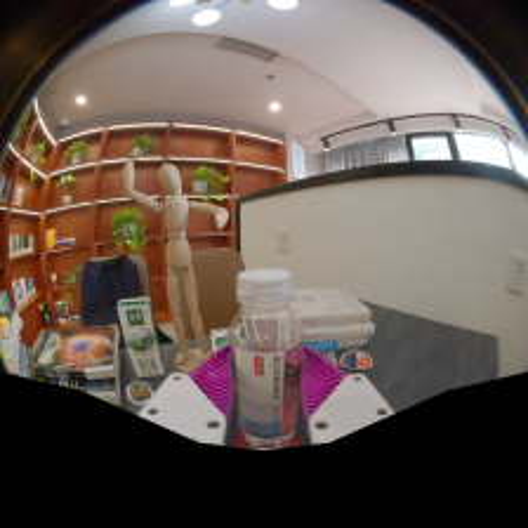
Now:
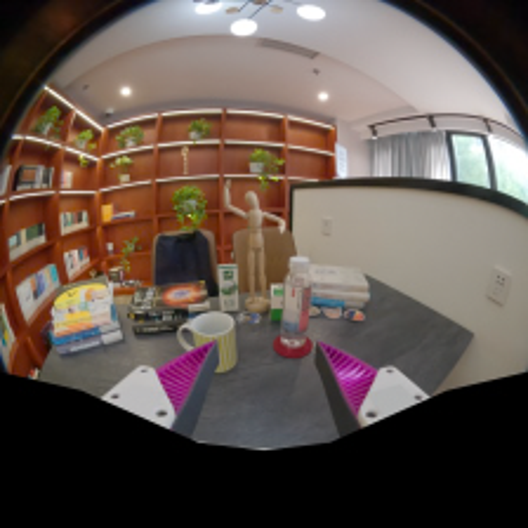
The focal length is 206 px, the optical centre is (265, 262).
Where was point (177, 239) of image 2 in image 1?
[103, 266]
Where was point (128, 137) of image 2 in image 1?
[74, 153]
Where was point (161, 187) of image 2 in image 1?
[101, 209]
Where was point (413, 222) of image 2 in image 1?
[407, 218]
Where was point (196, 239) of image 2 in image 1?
[123, 265]
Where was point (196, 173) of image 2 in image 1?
hidden
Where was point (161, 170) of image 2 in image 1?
[102, 191]
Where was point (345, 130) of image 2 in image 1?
[295, 145]
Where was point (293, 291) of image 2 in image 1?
[258, 360]
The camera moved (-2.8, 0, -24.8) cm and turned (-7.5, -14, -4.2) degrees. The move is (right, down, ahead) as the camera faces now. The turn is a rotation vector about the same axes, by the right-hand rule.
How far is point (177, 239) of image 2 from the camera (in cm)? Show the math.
Match in image 1: (103, 266)
Lens distortion: too large to triangulate
Depth: about 108.2 cm
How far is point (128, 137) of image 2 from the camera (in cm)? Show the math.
Match in image 1: (74, 153)
Lens distortion: too large to triangulate
Depth: about 167.2 cm
